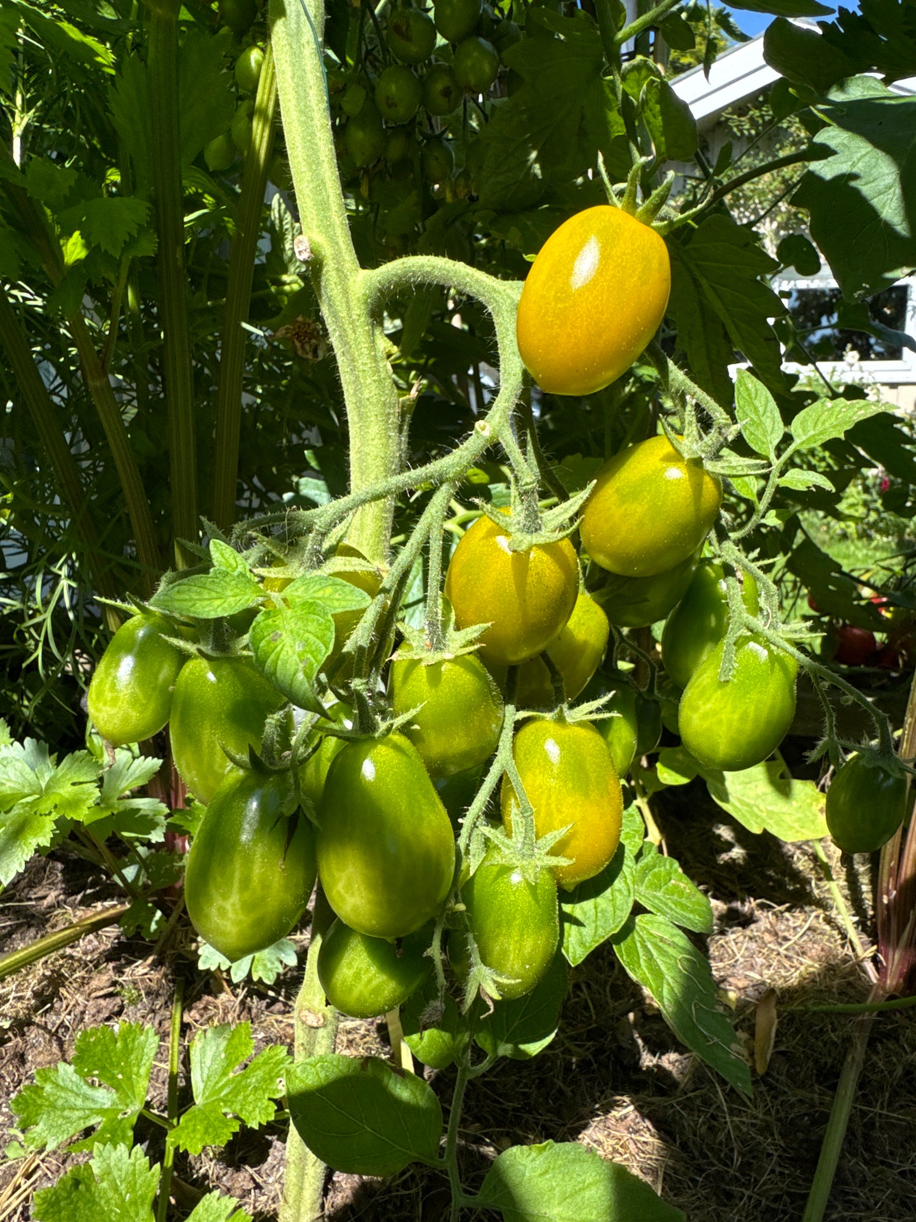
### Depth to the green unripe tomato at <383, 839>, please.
10.5 in.

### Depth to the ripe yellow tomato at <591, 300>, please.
10.9 in.

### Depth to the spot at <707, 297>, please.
16.2 in.

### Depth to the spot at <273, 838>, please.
10.9 in.

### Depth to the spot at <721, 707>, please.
12.8 in.

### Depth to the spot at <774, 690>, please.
12.7 in.

